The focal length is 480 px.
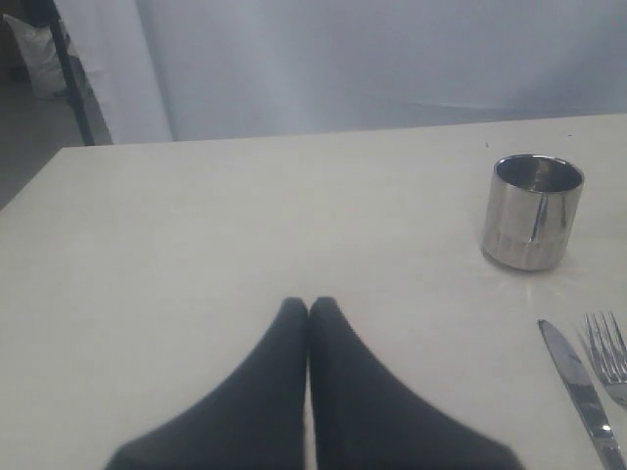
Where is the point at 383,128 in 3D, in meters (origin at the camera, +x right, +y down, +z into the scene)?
(0.128, -0.151, 0.861)

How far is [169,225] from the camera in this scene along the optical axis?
1.673ft

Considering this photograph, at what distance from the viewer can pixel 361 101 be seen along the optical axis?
836 mm

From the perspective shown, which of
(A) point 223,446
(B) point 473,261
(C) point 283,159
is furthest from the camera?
(C) point 283,159

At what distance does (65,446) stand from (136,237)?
227 mm

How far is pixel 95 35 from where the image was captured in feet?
2.403

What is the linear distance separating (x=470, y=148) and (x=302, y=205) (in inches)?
9.81

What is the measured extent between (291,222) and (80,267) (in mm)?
205

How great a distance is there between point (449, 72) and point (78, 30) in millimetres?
580

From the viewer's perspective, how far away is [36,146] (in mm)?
2280

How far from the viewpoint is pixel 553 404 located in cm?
30.4

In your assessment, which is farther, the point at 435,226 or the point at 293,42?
the point at 293,42

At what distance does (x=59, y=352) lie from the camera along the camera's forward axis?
37.1 cm

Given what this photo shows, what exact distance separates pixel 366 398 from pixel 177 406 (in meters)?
0.285

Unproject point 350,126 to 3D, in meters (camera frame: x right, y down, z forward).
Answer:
(0.068, -0.154, 0.856)

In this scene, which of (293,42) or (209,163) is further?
(293,42)

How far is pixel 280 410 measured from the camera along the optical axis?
6.8cm

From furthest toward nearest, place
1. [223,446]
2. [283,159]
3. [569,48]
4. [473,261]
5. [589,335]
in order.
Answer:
[569,48]
[283,159]
[473,261]
[589,335]
[223,446]

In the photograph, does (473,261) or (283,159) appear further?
(283,159)

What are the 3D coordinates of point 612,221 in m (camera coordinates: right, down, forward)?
(0.285, 0.008, 0.462)

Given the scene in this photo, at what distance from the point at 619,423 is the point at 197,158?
532 millimetres

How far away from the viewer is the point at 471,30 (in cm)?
75.9

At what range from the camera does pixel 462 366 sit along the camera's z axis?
0.332 metres
